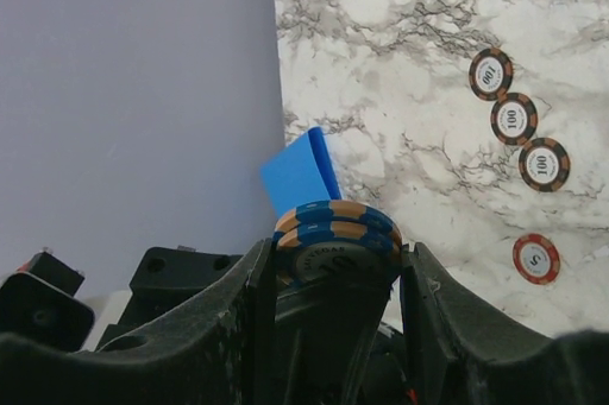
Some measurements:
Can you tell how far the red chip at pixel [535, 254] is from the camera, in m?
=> 0.356 meters
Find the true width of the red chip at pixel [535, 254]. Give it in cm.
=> 3.6 centimeters
